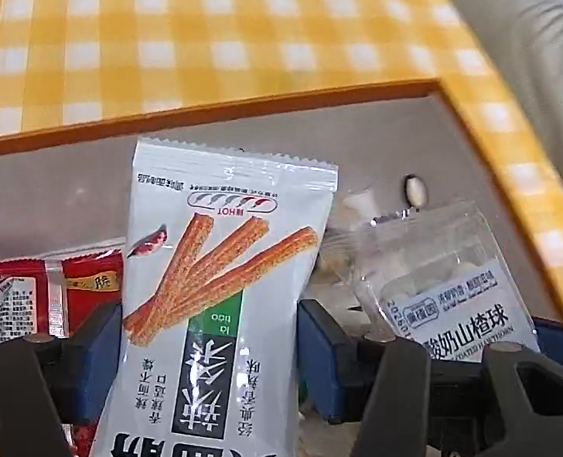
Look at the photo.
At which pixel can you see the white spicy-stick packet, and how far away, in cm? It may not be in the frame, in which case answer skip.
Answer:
x=213, y=280, 15.0 centimetres
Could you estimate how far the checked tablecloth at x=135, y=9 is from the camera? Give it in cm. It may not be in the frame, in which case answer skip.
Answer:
42.4
